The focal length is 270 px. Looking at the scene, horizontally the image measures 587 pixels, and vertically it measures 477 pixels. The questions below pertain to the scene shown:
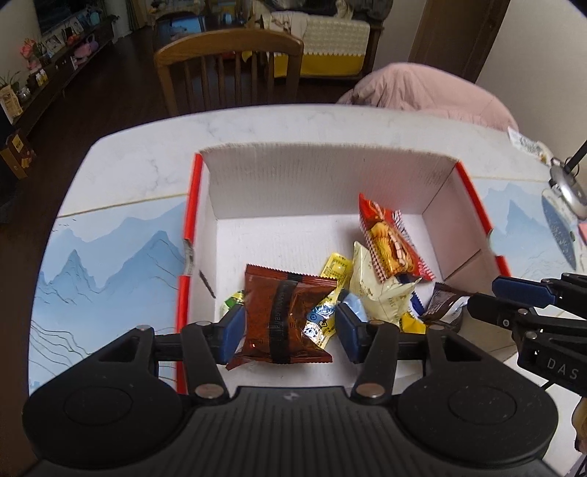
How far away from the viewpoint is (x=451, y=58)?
1.64m

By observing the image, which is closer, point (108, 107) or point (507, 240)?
point (507, 240)

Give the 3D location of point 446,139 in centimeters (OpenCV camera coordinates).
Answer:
(31.0, -20.7, 45.3)

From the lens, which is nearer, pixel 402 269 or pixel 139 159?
pixel 402 269

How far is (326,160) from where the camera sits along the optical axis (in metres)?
0.26

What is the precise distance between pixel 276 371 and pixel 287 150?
0.21m

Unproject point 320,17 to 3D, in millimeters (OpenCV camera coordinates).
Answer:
(192, -1458, 1305)

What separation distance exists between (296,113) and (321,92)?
5.080 feet

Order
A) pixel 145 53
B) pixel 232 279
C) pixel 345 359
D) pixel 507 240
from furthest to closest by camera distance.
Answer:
pixel 145 53
pixel 507 240
pixel 232 279
pixel 345 359

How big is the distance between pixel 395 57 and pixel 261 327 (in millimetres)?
2266

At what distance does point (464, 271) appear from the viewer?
25.8 cm

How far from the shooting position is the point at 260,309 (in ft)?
0.71

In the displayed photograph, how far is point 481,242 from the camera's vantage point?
22.9cm

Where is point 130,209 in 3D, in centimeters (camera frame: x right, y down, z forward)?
(-21.4, -4.7, 32.2)

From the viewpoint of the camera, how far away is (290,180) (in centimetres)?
27.7

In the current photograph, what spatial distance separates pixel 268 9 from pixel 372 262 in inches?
92.66

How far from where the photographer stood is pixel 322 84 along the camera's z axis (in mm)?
1768

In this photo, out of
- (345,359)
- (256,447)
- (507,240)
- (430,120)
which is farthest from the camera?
(430,120)

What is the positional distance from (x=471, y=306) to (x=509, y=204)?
36.8 cm

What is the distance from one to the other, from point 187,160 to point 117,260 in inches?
6.89

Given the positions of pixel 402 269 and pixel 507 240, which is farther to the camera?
pixel 507 240

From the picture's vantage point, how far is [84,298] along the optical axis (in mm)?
258

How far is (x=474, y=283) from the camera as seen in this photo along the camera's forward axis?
24.1 cm
